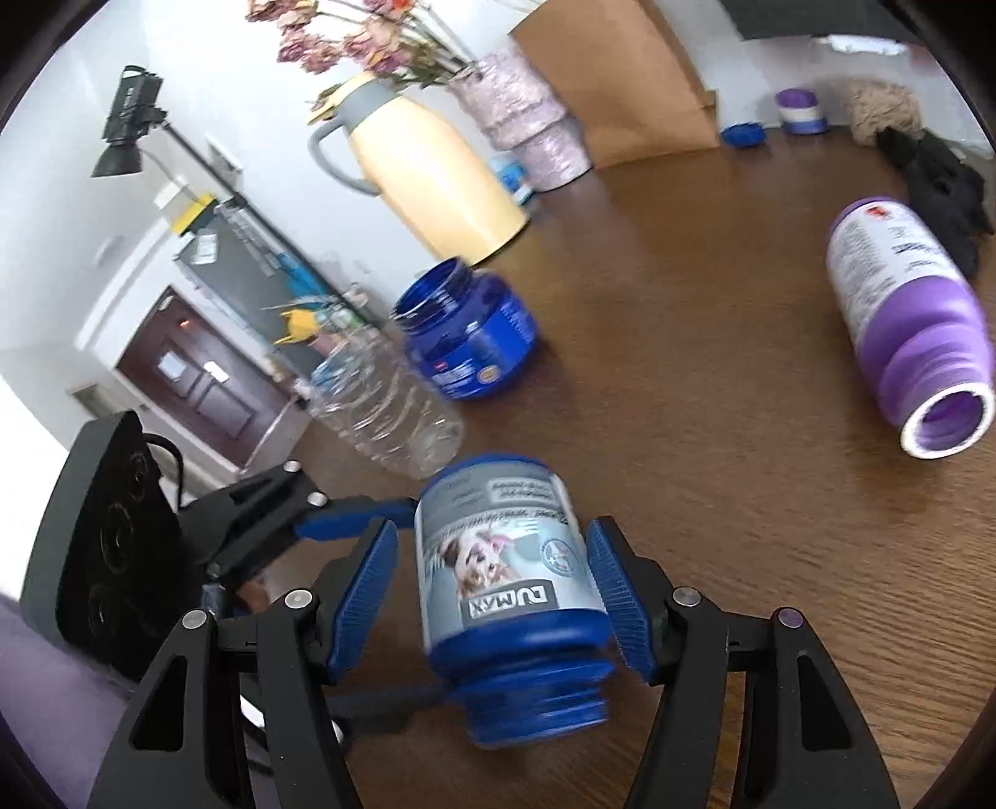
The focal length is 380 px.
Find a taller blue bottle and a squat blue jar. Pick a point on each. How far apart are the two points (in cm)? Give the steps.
Taller blue bottle: pixel (516, 630), depth ≈ 8.2 cm
Squat blue jar: pixel (468, 330), depth ≈ 22.9 cm
Offset across the image ≈ 10.8 cm
Depth offset = 22.9 − 8.2 = 14.7 cm
Straight-line distance = √(offset across the image² + depth offset²) = √(10.8² + 14.7²) = 18.2 cm
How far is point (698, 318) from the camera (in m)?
0.190
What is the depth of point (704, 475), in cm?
14.0
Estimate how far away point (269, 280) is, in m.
2.125
